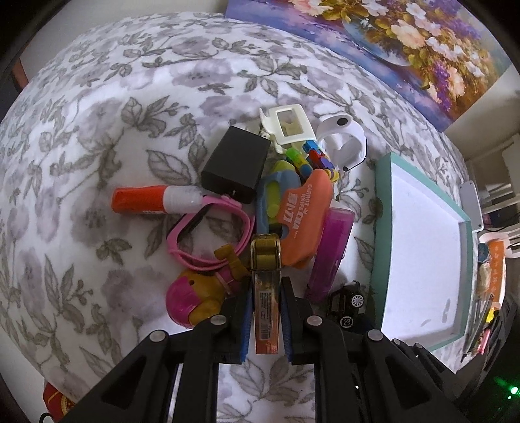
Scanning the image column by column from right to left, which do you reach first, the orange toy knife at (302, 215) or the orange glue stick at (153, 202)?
The orange toy knife.
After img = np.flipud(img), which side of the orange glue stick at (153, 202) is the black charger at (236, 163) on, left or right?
Right.
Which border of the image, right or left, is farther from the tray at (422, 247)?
Left.
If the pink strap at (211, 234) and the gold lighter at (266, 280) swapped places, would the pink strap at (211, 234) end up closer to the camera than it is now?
Yes.
